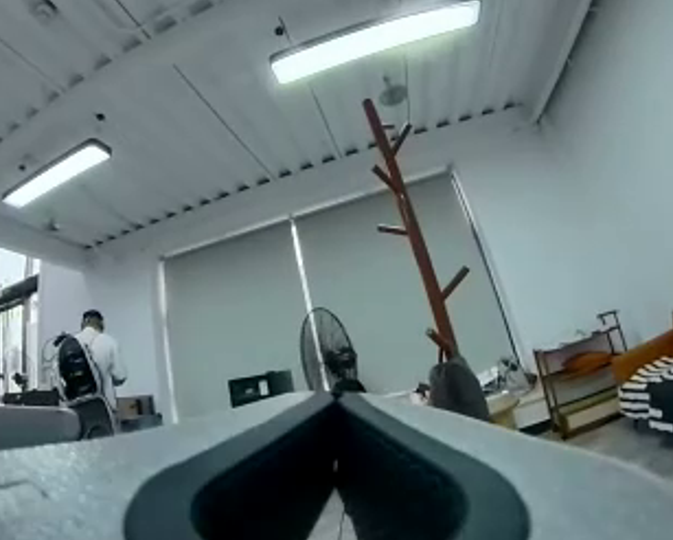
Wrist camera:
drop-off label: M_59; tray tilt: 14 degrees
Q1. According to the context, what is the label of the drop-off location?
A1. M_59

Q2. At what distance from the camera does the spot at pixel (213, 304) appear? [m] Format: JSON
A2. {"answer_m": 3.40}

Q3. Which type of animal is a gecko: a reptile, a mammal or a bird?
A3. A reptile

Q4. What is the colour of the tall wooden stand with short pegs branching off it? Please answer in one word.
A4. Brown

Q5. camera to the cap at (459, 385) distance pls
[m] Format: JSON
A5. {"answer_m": 0.59}

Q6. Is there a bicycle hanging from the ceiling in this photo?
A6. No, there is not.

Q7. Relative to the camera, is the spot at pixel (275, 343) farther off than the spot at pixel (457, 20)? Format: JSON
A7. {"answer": true}

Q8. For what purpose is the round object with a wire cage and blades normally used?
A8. It is normally used to circulate air and cool a room.

